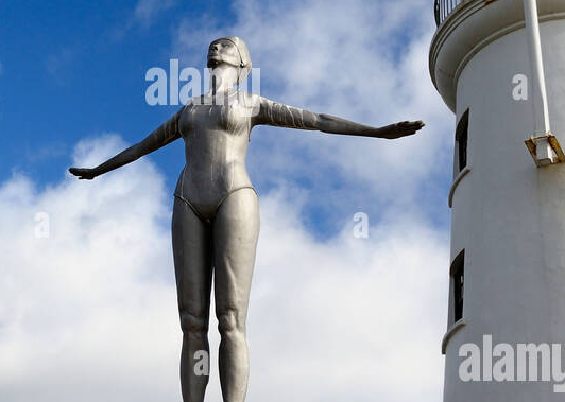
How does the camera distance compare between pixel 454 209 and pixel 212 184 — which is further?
pixel 454 209

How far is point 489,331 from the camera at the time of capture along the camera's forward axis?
17.4 m

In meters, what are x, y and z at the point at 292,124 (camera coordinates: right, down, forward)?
(0.08, -0.62, 8.43)

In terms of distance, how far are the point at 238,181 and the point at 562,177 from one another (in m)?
11.0

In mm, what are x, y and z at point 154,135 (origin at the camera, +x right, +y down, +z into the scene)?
(-1076, -553, 8660)

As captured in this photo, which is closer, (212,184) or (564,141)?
(212,184)

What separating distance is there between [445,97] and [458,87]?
86 cm

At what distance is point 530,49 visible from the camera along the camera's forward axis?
61.2 ft

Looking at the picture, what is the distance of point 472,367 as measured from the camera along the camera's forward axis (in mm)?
17341

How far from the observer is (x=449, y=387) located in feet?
59.3

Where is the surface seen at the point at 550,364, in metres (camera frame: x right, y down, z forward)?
(4.08, 2.48, 16.46)

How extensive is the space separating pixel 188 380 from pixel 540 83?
12203mm

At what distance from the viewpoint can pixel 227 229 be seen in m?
7.85

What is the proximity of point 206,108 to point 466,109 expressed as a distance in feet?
42.0

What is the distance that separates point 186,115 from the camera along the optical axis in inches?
331

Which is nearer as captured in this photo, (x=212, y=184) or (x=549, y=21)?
(x=212, y=184)

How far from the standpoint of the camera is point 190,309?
7933 mm

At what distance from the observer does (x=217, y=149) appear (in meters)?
8.17

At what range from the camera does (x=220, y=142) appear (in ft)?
26.9

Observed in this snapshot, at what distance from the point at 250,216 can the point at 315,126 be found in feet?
3.19

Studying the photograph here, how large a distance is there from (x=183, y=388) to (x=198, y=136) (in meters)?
1.97
